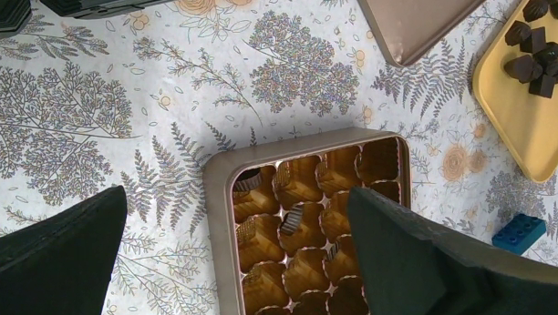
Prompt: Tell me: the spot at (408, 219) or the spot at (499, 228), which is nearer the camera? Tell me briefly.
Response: Looks like the spot at (408, 219).

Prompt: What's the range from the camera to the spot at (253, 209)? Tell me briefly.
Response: 0.350 meters or so.

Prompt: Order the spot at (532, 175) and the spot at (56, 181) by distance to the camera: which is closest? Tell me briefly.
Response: The spot at (56, 181) is the nearer one.

